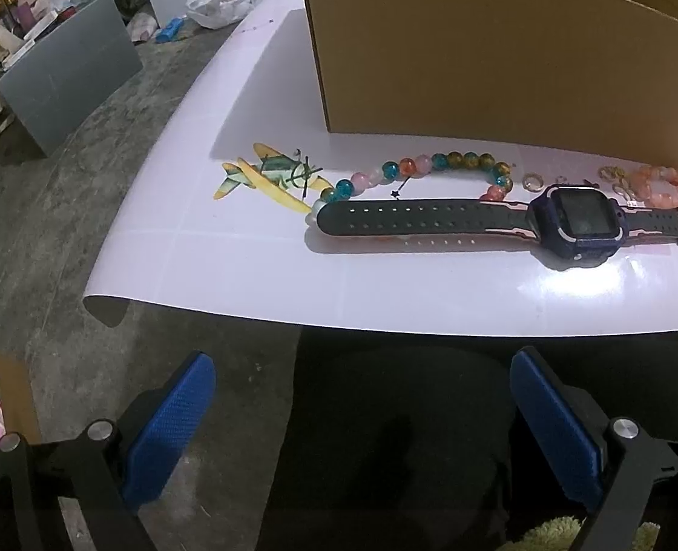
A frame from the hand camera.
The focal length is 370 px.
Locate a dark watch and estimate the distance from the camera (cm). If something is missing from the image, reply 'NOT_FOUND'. (579, 223), 15 centimeters
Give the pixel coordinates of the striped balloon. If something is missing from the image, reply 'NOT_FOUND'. NOT_FOUND
